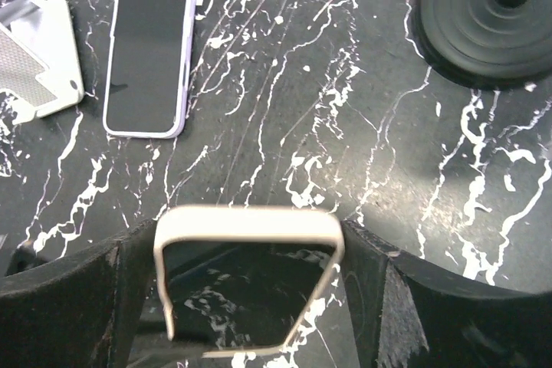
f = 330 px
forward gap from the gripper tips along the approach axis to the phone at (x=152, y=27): 21 centimetres.
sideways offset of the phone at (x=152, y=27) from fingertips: Left: 9 centimetres.
